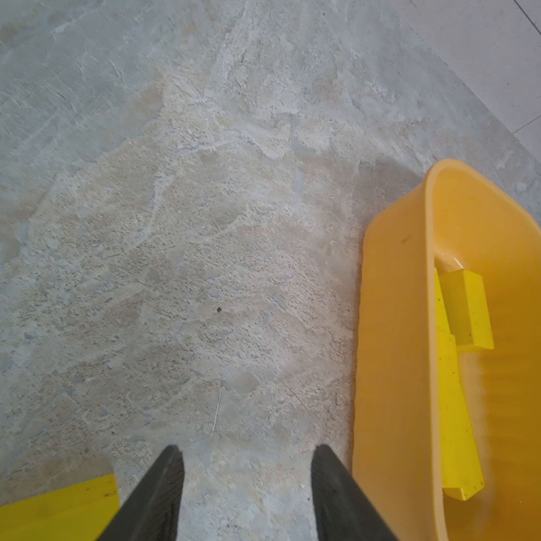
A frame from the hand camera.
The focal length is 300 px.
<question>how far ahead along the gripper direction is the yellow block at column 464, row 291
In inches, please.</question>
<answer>approx. 5.8 inches</answer>
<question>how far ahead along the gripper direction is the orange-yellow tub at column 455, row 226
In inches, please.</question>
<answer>approx. 7.3 inches</answer>
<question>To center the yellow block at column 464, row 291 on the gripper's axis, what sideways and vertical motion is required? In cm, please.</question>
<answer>right: 16.9 centimetres and down: 2.5 centimetres</answer>
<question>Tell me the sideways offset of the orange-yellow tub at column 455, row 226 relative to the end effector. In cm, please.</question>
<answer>right: 17.4 centimetres</answer>
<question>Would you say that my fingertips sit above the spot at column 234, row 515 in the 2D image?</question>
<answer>yes</answer>
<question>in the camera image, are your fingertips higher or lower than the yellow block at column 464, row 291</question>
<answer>lower</answer>
